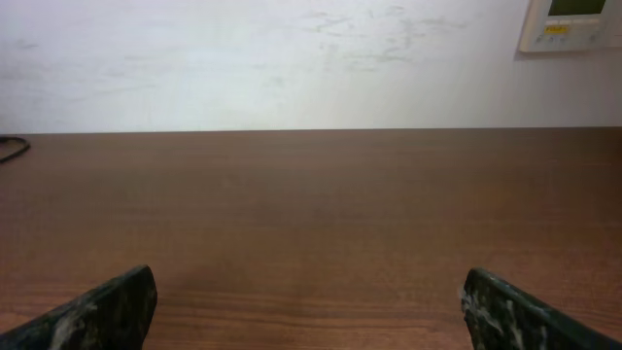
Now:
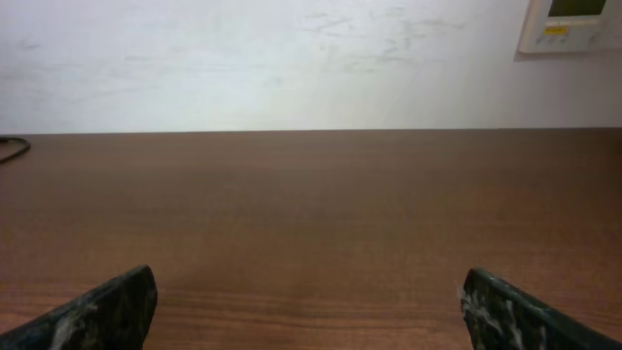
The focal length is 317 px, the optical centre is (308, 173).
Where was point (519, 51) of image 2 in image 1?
[519, 50]
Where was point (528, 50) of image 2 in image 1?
[528, 49]
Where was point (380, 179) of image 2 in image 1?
[380, 178]
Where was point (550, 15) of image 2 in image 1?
[550, 14]
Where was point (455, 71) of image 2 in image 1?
[455, 70]
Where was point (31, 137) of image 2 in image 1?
[30, 137]
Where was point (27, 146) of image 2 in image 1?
[27, 145]
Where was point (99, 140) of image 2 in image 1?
[98, 139]
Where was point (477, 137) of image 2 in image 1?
[477, 136]
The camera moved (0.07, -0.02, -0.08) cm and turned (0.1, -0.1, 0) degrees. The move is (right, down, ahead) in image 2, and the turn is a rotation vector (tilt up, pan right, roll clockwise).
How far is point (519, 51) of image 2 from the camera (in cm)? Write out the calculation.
Match in image 1: (519, 50)
Lens distortion: small
With the camera's turn undone = (519, 50) rotated by (-0.1, 0.1, 0) degrees = (520, 50)
Shift in x = 520 - 519 = 1 px, too small to triangulate
Depth by eye ≈ 54.1 cm
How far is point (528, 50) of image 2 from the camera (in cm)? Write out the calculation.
Match in image 1: (528, 49)
Lens distortion: small
With the camera's turn undone = (528, 49) rotated by (-0.1, 0.1, 0) degrees = (529, 49)
Shift in x = 529 - 528 = 1 px, too small to triangulate
Depth by eye ≈ 53.4 cm
